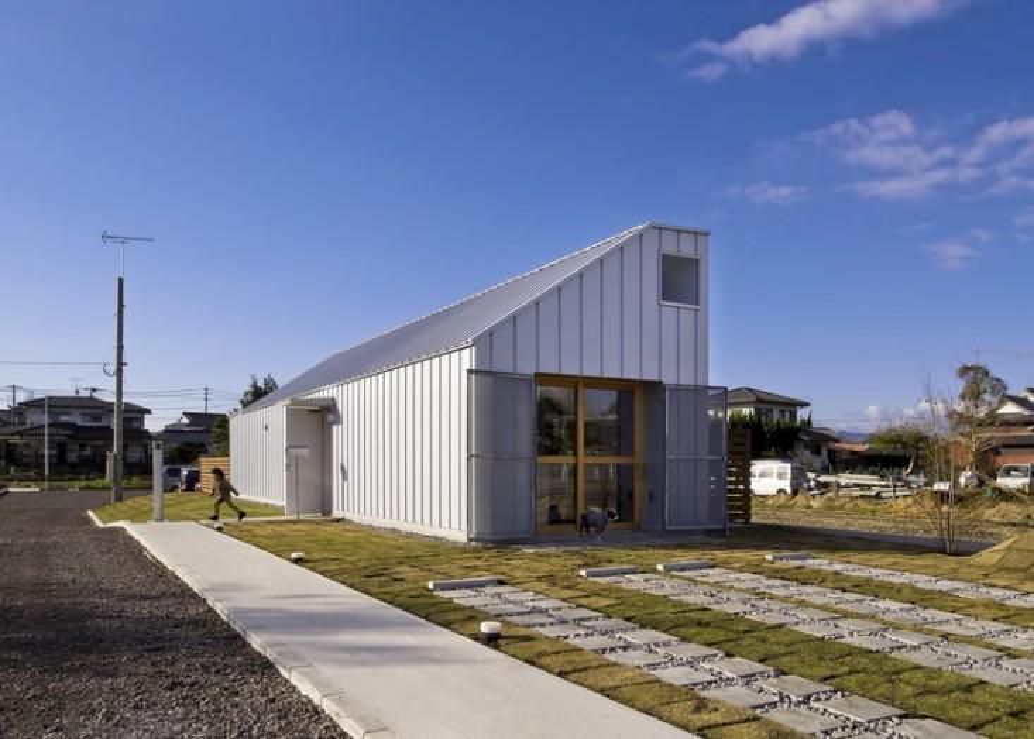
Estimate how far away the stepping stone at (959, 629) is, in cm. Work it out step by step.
Endpoints: (938, 627), (980, 632)
Real span ≈ 35.3 cm
Apparent span = sqrt((980 - 938)^2 + (632 - 627)^2) = 42 px
Focal length ≈ 890 px
Distance = focal length * real span / apparent span = 890 * 35.3 / 42 = 748.0 cm
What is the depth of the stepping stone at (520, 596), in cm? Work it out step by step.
Endpoints: (501, 596), (544, 596)
Real span ≈ 41.0 cm
Apparent span = 544 - 501 = 43 px
Distance = focal length * real span / apparent span = 890 * 41.0 / 43 = 848.6 cm
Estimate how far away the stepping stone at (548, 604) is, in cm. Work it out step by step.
Endpoints: (529, 603), (573, 607)
Real span ≈ 40.1 cm
Apparent span = sqrt((573 - 529)^2 + (607 - 603)^2) = 44 px
Distance = focal length * real span / apparent span = 890 * 40.1 / 44 = 811.1 cm
